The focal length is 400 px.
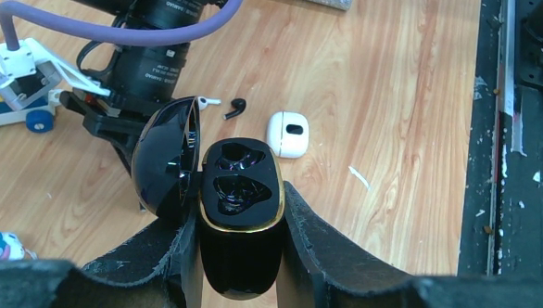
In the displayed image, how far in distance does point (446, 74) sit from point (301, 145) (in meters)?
0.23

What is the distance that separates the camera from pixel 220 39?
1.689ft

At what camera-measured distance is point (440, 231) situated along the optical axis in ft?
1.38

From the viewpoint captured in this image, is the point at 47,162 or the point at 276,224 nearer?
the point at 276,224

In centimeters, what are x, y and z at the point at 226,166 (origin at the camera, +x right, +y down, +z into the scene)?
(-1.3, 0.4, 11.8)

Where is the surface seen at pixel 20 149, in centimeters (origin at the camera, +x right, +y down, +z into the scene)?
(-27.3, -0.4, 41.8)

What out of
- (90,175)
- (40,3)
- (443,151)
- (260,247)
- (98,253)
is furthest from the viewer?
(40,3)

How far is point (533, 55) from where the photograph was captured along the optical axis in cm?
53.8

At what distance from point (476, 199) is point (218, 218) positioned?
427mm

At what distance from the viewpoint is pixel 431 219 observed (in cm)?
42.5

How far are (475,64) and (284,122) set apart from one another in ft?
0.94

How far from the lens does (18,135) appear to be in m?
0.43

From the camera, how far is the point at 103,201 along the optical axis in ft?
1.31

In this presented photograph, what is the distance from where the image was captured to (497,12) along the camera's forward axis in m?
0.59

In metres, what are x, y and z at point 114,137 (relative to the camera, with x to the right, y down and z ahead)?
(-0.124, -0.013, 0.308)

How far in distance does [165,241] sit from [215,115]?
1.247 ft

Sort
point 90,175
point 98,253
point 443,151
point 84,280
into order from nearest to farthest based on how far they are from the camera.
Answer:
1. point 84,280
2. point 98,253
3. point 90,175
4. point 443,151

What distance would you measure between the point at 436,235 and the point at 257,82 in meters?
0.26

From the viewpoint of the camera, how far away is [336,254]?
83 millimetres

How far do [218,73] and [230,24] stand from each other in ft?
0.28

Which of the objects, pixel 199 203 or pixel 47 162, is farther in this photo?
pixel 47 162

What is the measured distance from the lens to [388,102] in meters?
0.49
